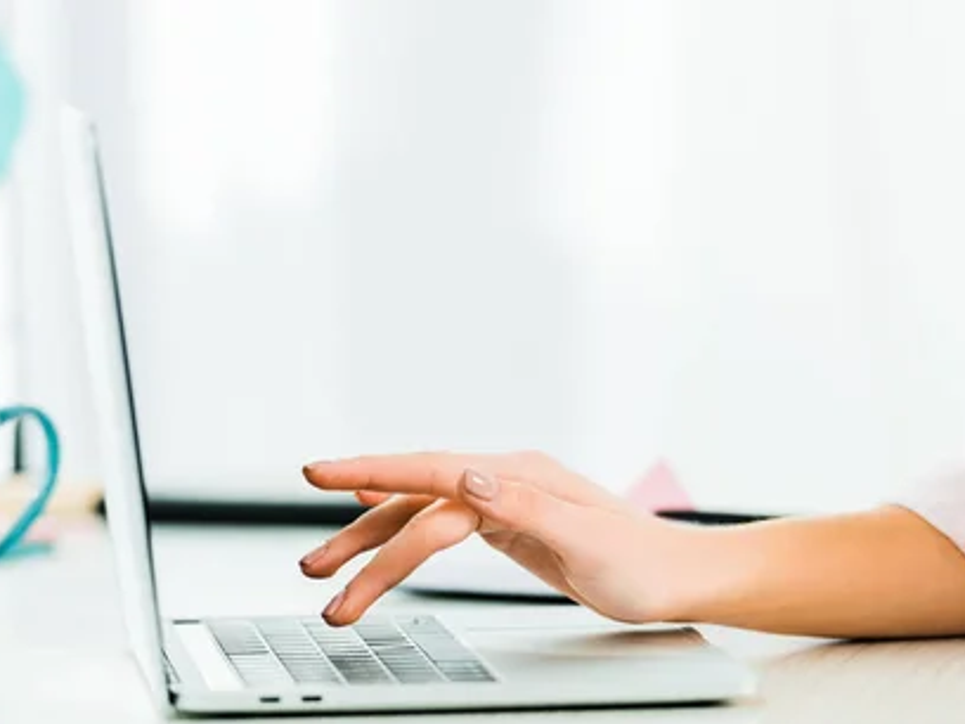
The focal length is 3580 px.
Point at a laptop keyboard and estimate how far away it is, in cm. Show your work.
Pixel: (346, 651)
Edges: (216, 640), (478, 658)
Apparent size = √((478 - 216)² + (658 - 640)²) = 263 px
Physical size ≈ 9.4 cm
Depth = focal length · physical size / apparent size = 3580 · 9.4 / 263 = 128.0 cm
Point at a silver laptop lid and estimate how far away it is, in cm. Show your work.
Pixel: (114, 403)
Edges: (72, 110), (162, 701)
Apparent size = √((162 - 72)² + (701 - 110)²) = 598 px
Physical size ≈ 19.8 cm
Depth = focal length · physical size / apparent size = 3580 · 19.8 / 598 = 118.5 cm
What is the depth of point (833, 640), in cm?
136.2
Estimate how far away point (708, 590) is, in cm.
133.0
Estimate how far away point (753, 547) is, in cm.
135.5
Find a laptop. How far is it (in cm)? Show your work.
Pixel: (313, 644)
Edges: (95, 403), (715, 701)
Apparent size = √((715 - 95)² + (701 - 403)²) = 688 px
Physical size ≈ 23.7 cm
Depth = focal length · physical size / apparent size = 3580 · 23.7 / 688 = 123.3 cm
